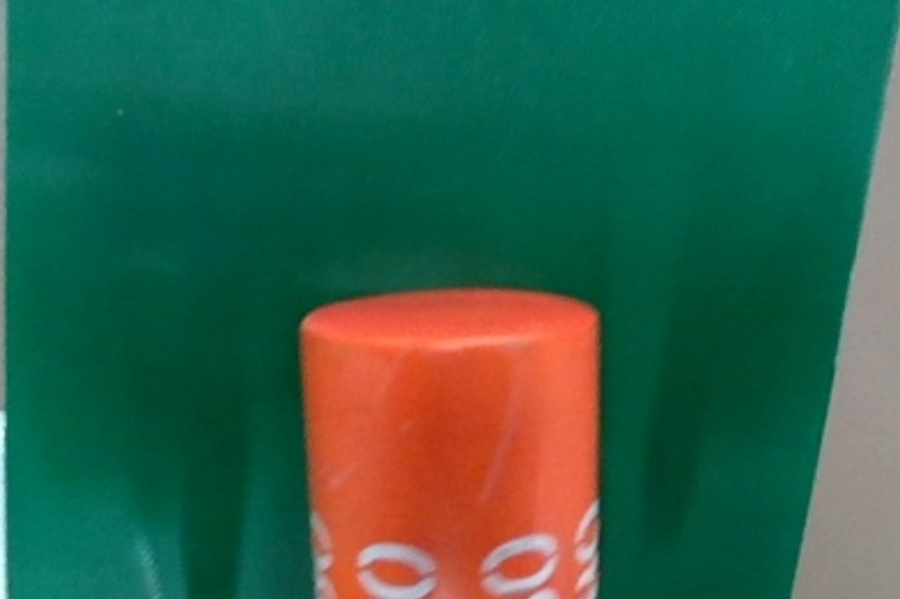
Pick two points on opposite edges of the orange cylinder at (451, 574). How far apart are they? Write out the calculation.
Actual span ≈ 4.2 cm
Edges: (315, 574), (595, 574)
Span in the image = 595 - 315 = 280 px
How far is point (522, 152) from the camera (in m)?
0.151
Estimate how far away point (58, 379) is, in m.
0.150
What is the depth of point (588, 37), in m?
0.148
